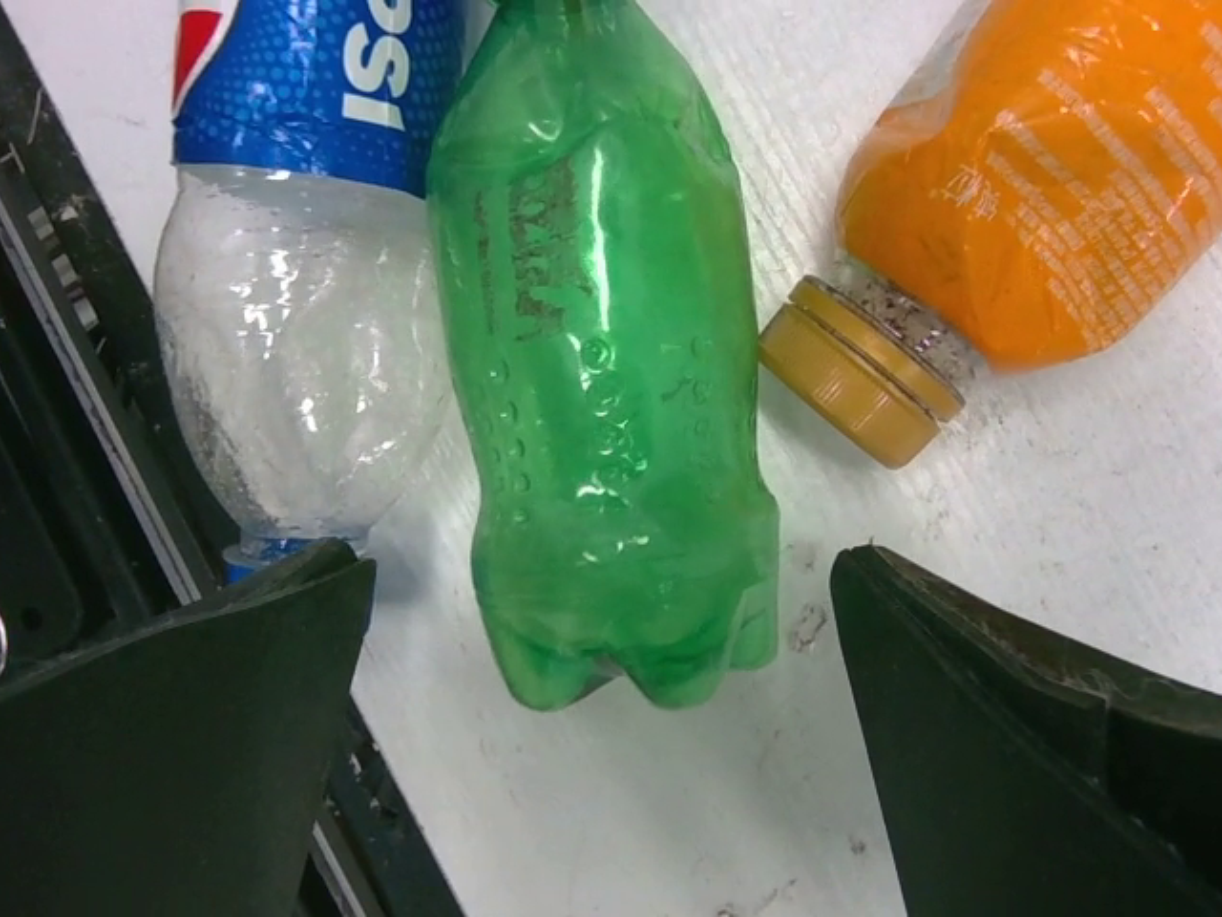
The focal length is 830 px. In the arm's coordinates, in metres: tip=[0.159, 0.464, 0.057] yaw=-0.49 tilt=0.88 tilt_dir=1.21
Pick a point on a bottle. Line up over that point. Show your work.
Bottle: at (583, 176)
Spot straight below the gripper: (597, 558)
Error right in the image ≈ -0.001 m
Error up in the image ≈ 0.065 m
Image right, in the arm's axes = (cos(yaw), sin(yaw)) = (cos(-0.49), sin(-0.49)) = (0.882, -0.471)
Image up, in the arm's axes = (-sin(yaw), cos(yaw)) = (0.471, 0.882)
Move = error right * image right + error up * image up = -0.001 * (0.882, -0.471) + 0.065 * (0.471, 0.882) = (0.030, 0.058) m
Target = tip + move = (0.159, 0.464) + (0.030, 0.058) = (0.189, 0.522) m
Length of the move = sqrt(0.030^2 + 0.058^2) = 0.065 m
Lined up to begin with (within 0.02 m)? 0.065 >= 0.02, so no
